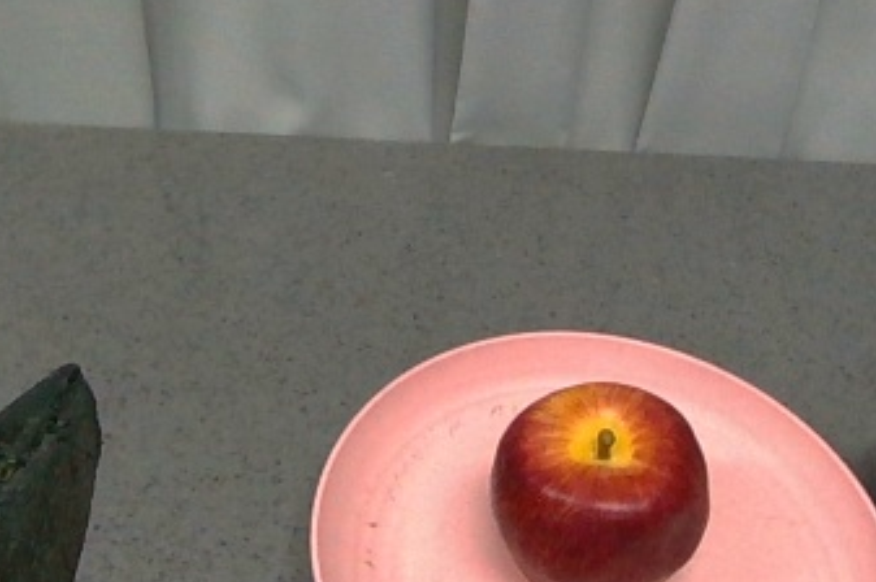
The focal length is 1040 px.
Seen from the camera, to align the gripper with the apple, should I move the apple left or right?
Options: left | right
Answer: left
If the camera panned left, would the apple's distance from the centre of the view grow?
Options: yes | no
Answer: yes
